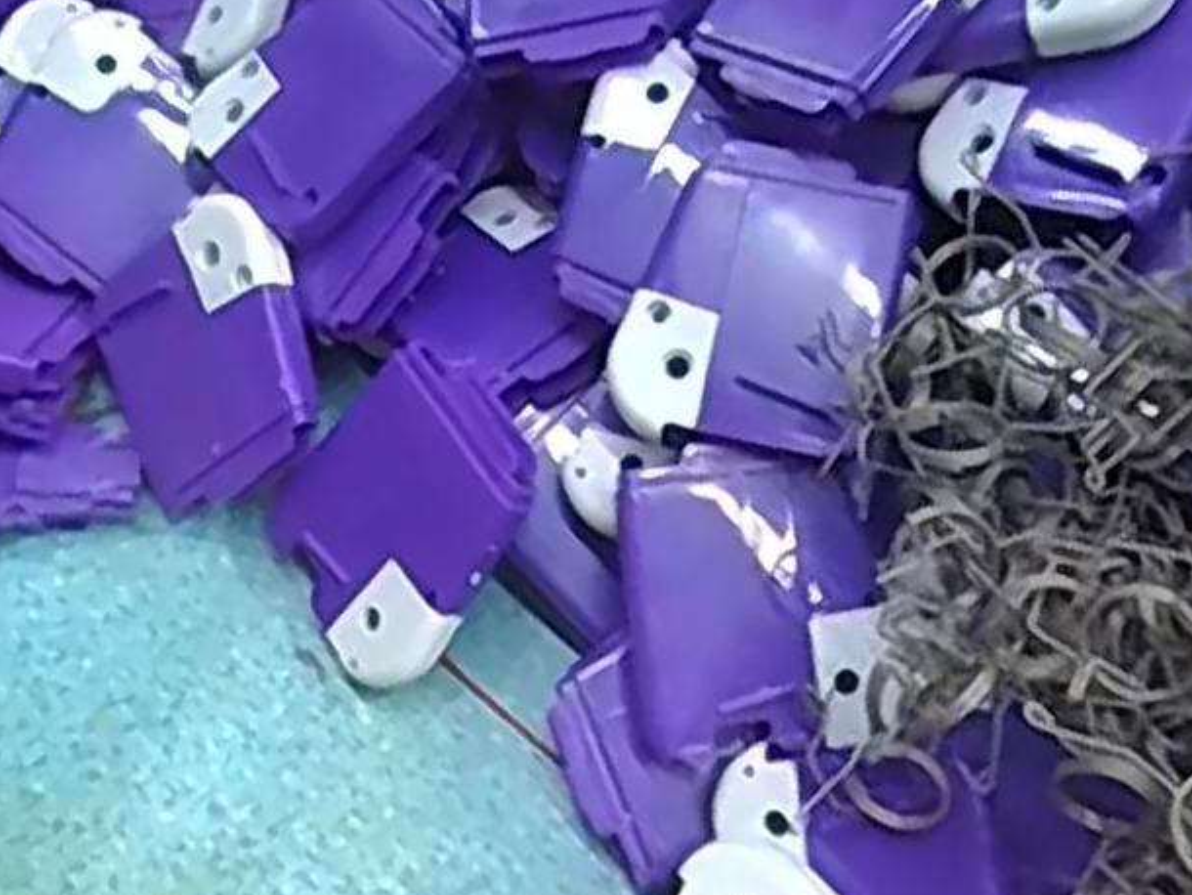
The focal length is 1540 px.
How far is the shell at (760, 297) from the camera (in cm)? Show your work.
Opposite edges: (778, 148), (657, 441)
True size: about 6.3 cm
Apparent size = sqrt((778 - 657)^2 + (441 - 148)^2) = 317 px
Depth = focal length * true size / apparent size = 1540 * 6.3 / 317 = 30.6 cm
